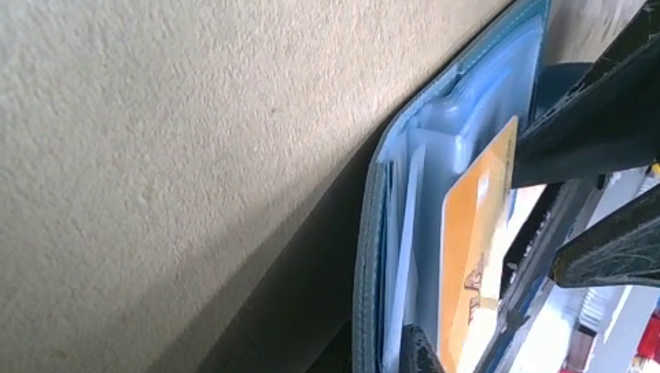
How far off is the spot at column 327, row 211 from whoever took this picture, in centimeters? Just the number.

12.8

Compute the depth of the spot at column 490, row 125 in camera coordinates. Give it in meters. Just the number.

0.158

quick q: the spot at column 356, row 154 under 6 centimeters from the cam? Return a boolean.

false

